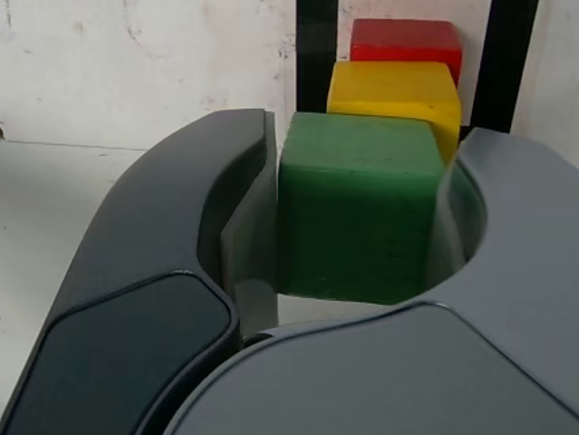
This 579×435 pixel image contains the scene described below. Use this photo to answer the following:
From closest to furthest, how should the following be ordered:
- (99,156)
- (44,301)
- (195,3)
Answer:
(195,3) < (99,156) < (44,301)

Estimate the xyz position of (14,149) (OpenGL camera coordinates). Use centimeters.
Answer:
(-15.1, 3.7, -27.9)

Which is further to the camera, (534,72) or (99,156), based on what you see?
(99,156)

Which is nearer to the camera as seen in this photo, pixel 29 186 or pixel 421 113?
pixel 421 113

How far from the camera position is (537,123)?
0.237 metres

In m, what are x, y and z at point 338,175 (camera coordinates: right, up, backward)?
(0.011, 0.009, -0.119)

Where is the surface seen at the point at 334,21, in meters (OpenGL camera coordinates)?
(0.019, 0.084, -0.221)

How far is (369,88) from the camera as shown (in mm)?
166

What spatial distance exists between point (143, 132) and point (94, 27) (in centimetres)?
5.5

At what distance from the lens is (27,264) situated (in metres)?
0.327

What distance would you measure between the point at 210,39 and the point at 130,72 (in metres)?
0.044

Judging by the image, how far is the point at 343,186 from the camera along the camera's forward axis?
119 mm

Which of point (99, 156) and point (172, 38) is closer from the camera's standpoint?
point (172, 38)

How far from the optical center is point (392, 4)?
215mm

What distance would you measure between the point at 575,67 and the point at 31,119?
10.15 inches

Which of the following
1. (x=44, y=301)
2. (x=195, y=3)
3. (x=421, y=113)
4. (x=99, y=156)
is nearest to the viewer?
(x=421, y=113)

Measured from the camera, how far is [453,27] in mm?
210

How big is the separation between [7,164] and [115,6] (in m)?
0.118

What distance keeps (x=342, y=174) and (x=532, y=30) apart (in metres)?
0.145

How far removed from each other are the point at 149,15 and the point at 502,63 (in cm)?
15.4

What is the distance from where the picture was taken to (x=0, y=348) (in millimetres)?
378

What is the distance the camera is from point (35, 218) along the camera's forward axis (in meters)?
0.305

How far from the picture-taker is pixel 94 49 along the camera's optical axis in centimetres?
24.1
